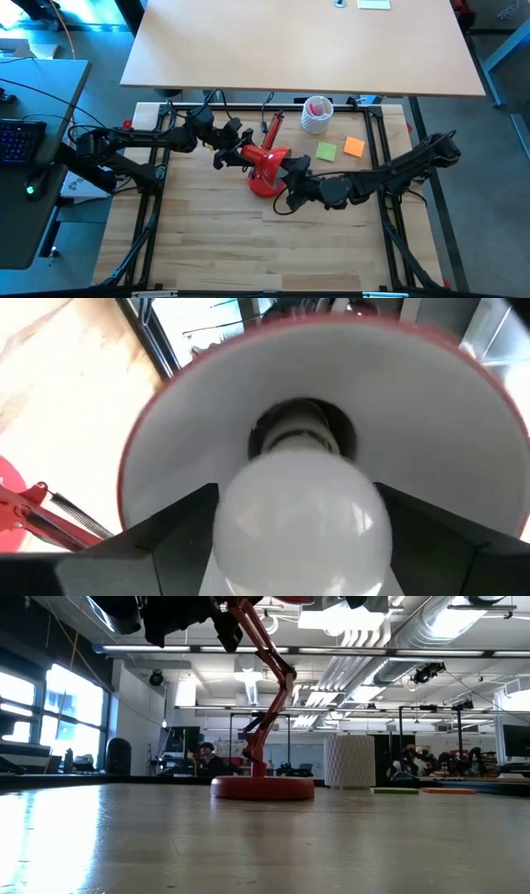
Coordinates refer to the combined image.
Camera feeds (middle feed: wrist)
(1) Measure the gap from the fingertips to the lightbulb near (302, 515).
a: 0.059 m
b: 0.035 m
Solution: b
